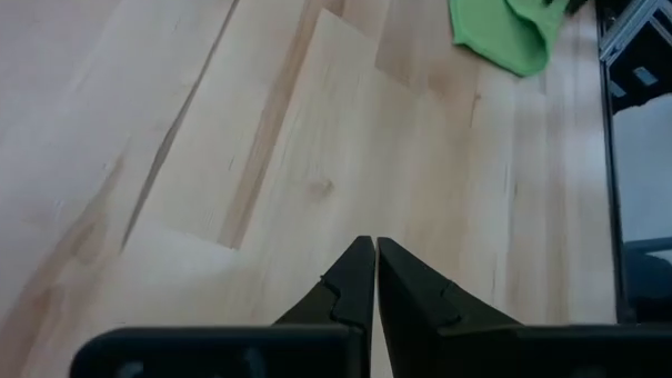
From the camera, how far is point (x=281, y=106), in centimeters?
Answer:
approximately 18.9 cm
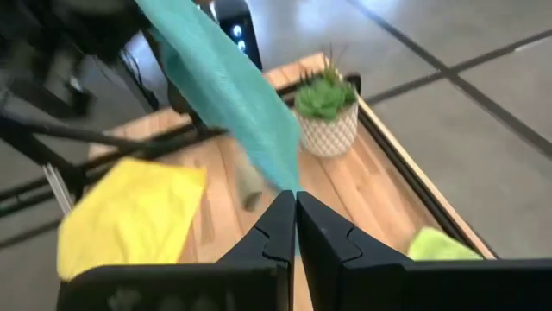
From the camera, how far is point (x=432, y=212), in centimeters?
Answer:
approximately 52.5 cm
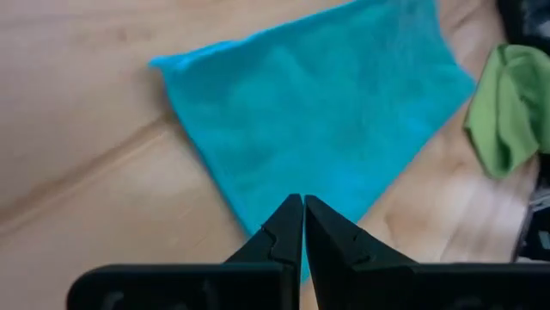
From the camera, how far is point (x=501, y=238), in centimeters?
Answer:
approximately 36.5 cm
